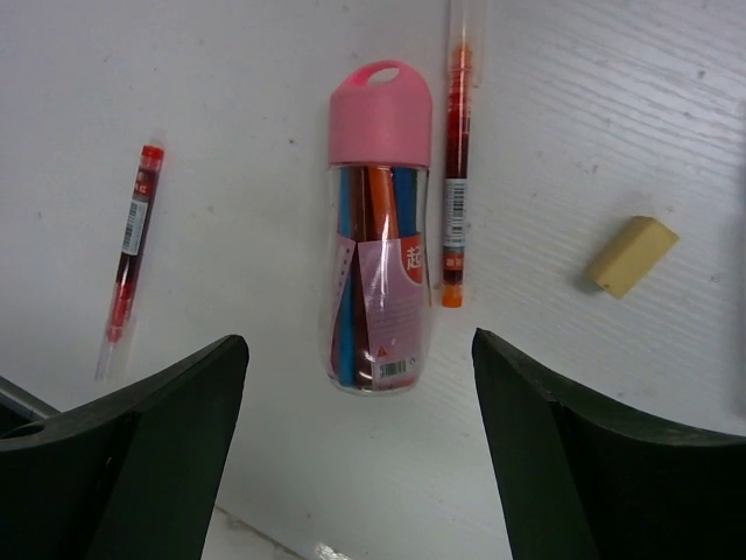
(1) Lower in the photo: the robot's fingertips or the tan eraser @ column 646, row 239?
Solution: the robot's fingertips
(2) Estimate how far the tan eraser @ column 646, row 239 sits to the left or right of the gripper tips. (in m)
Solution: right 0.111
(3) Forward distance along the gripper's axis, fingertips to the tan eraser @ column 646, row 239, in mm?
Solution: 46
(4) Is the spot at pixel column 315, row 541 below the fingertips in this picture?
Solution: yes
